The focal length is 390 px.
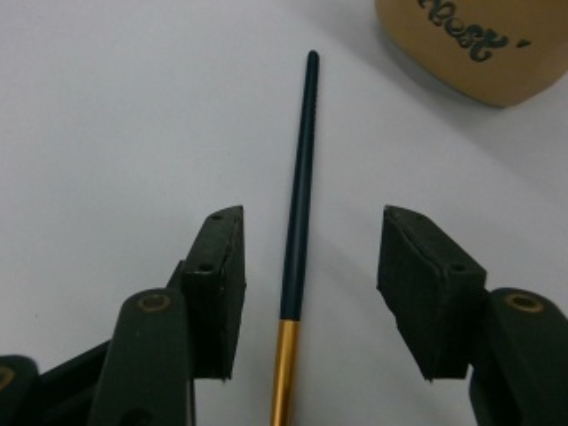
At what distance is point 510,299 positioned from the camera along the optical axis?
69 millimetres

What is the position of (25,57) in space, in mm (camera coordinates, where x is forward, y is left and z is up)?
(164, 112, 67)

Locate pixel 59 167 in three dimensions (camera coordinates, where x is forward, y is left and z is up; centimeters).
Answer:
(15.3, 9.0, 1.8)

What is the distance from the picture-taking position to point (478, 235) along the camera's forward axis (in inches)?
5.78

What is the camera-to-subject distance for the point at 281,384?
132mm

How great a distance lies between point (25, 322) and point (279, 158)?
11.3 cm

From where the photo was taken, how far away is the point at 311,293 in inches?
5.59

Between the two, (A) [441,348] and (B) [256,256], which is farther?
(B) [256,256]

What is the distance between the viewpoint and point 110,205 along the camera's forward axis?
15.0 centimetres

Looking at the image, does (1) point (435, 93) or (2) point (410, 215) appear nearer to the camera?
(2) point (410, 215)

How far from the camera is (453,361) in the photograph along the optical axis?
0.075 m

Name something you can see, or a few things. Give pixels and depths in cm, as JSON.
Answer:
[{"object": "cup", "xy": [506, 45], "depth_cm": 12.5}, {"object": "brush", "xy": [300, 178], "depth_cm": 15.1}]

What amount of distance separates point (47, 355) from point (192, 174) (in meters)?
0.084

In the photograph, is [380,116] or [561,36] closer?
[561,36]

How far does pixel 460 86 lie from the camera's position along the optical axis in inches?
5.96

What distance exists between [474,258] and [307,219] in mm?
64

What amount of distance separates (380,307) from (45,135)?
0.150m

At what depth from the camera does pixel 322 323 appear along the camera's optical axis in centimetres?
13.9
